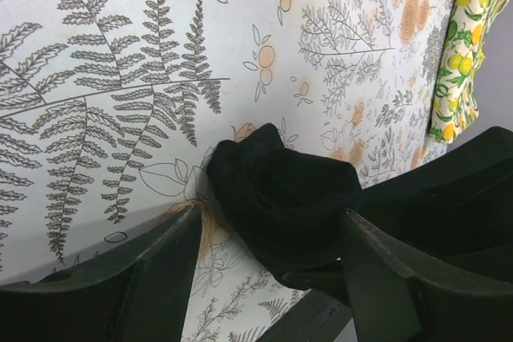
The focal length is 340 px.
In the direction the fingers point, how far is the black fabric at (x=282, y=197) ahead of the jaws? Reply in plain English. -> Approximately 1.4cm.
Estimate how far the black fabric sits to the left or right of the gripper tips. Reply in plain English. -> My estimate is 0.7cm to the right.
